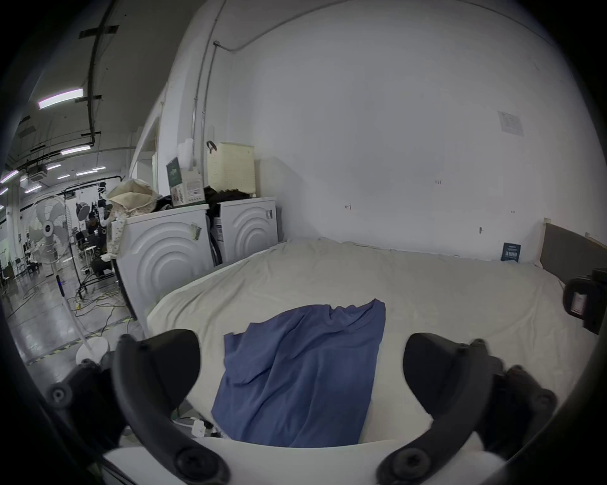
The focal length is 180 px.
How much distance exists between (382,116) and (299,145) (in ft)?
2.31

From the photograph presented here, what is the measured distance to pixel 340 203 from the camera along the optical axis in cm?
131.0

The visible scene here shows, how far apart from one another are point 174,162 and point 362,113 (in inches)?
50.24

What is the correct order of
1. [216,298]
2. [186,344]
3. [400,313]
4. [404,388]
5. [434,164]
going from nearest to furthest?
1. [186,344]
2. [404,388]
3. [400,313]
4. [216,298]
5. [434,164]

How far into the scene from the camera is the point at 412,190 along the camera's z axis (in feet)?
3.31

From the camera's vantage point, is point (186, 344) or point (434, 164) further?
point (434, 164)

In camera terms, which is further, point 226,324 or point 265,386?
point 226,324

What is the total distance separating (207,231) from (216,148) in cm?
75.9

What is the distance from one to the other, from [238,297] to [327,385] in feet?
1.41

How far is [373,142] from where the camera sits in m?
1.06

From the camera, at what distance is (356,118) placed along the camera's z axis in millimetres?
1064

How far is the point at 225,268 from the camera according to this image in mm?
842

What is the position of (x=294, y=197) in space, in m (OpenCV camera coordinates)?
(-0.082, -0.400, 1.519)

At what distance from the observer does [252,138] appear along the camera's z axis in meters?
1.61

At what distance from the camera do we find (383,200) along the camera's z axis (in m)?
1.13

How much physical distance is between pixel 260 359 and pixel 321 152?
4.501 feet

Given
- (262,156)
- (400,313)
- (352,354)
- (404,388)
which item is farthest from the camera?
(262,156)

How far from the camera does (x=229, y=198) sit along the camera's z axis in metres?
1.12

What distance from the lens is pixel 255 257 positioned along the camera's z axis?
0.99 meters

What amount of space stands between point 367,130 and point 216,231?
1.24 metres

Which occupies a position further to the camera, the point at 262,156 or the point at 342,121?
the point at 262,156

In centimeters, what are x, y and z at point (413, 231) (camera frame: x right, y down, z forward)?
(73.8, -7.8, 106.6)

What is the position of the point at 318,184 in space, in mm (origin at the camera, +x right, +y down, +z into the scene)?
(119, -462, 1368)
